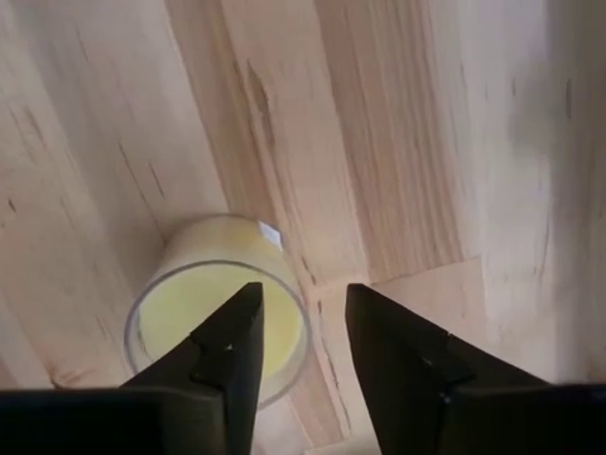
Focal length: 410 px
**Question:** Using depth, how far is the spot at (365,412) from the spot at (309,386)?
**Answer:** 3.0 cm.

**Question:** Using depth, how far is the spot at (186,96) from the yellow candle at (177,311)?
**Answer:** 6.9 cm.

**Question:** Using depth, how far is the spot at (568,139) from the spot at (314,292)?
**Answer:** 10.9 cm.

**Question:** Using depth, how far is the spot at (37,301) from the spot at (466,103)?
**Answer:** 17.0 cm.

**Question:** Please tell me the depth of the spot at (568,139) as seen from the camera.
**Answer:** 15.6 cm.

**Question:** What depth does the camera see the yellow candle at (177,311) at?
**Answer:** 12.0 cm.

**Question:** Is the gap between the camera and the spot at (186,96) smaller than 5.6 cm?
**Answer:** Nope.

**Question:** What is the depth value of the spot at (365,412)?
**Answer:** 18.5 cm.

